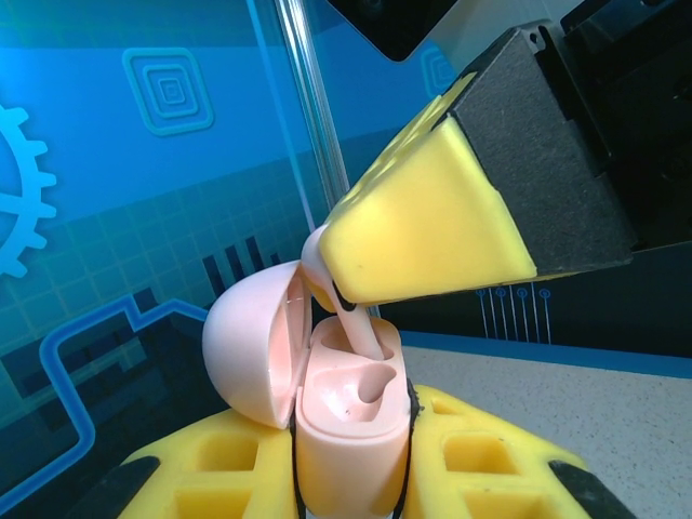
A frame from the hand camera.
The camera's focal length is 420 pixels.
**Question:** Straight-line distance, pixel 641,103 to pixel 321,211? Give it in metres.
**Answer:** As the crow flies, pixel 641,103 to pixel 321,211 is 0.745 m.

**Question:** Straight-line distance, pixel 237,433 to pixel 364,109? Give it in metres.
**Answer:** As the crow flies, pixel 237,433 to pixel 364,109 is 0.750 m.

**Question:** Straight-line distance, pixel 55,331 to pixel 625,298? Give it in metres.
**Answer:** As the crow flies, pixel 55,331 to pixel 625,298 is 0.772 m.

